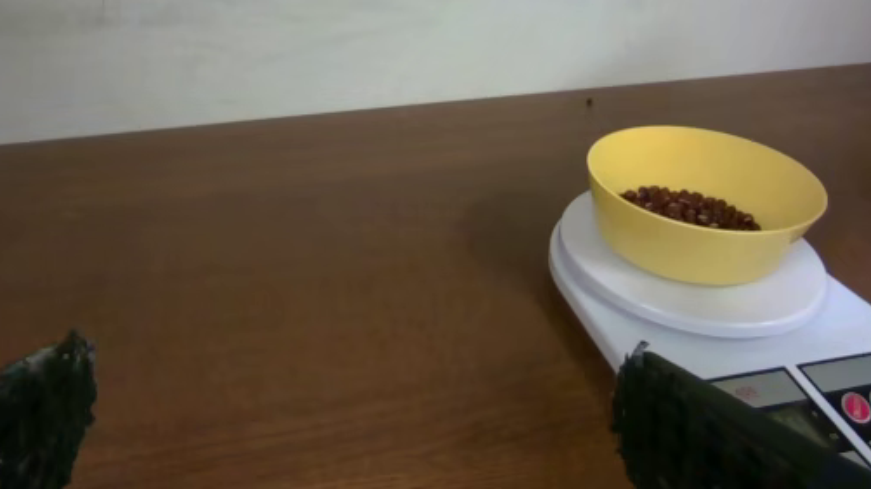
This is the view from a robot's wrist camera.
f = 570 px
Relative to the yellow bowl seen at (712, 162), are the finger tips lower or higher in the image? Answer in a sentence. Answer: In the image, the finger tips appear lower than the yellow bowl seen at (712, 162).
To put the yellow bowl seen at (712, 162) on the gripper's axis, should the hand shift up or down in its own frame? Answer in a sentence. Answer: For pointing at the yellow bowl seen at (712, 162), the required vertical shift in the gripper frame is down.
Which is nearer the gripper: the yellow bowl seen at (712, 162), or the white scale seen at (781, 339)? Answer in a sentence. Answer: The jaws are nearer to one of the yellow bowl seen at (712, 162) and the white scale seen at (781, 339), namely the white scale.
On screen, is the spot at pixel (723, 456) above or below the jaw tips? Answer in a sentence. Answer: In the picture, the spot at pixel (723, 456) is below the jaw tips.
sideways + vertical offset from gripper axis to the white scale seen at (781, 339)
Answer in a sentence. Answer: The sideways and vertical offset from the gripper's axis to the white scale seen at (781, 339) is 21.7 cm right and 13.0 cm down.
